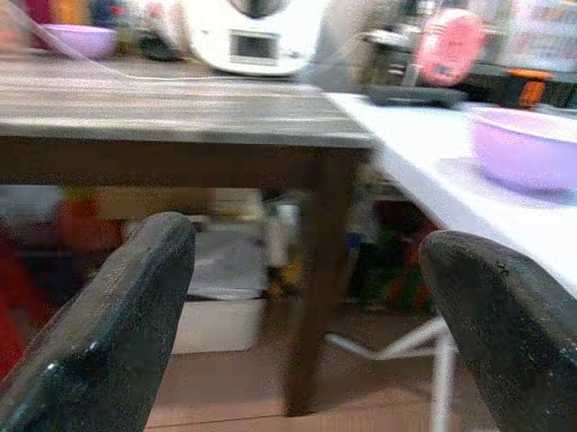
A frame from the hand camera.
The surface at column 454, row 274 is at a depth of 88 millimeters.
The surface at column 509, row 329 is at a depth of 69 millimeters.
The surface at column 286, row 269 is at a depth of 1081 millimeters.
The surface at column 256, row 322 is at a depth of 968 millimeters.
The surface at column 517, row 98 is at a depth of 790 millimeters.
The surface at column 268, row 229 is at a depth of 1043 millimeters.
